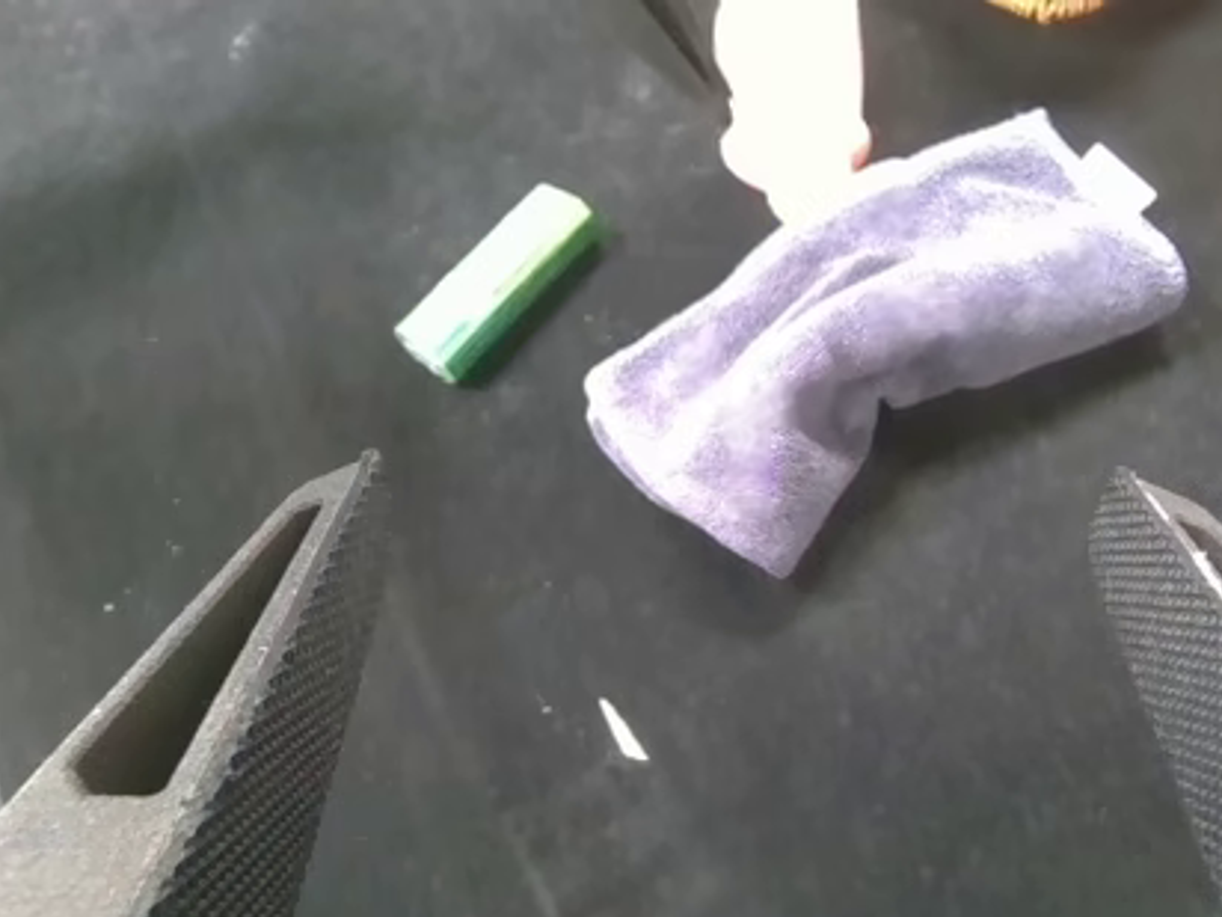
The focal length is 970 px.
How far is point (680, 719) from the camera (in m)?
0.275
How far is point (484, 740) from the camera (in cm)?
28.8
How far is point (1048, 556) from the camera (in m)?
0.268
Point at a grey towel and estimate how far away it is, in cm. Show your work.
Position in the image: (977, 271)
Edge pixels: (648, 494), (1089, 192)
Size in the image = sqrt((1089 - 648)^2 + (494 - 192)^2) = 534 px
True size ≈ 15.9 cm
Depth = focal length * true size / size in the image = 970 * 15.9 / 534 = 28.9 cm
